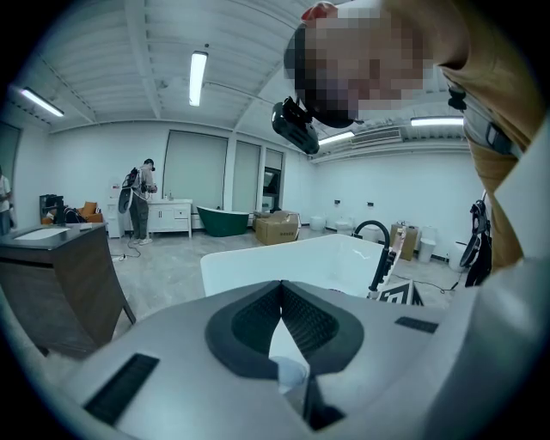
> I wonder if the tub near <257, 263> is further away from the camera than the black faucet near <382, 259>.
yes
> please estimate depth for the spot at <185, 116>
2.17 meters from the camera.
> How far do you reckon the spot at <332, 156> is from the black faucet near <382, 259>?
It comes to 4.17 meters.
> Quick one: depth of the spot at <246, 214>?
Maybe 3.09 meters.
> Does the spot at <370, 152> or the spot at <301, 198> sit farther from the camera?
The spot at <301, 198> is further.
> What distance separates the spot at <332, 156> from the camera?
Depth: 3.78 meters.
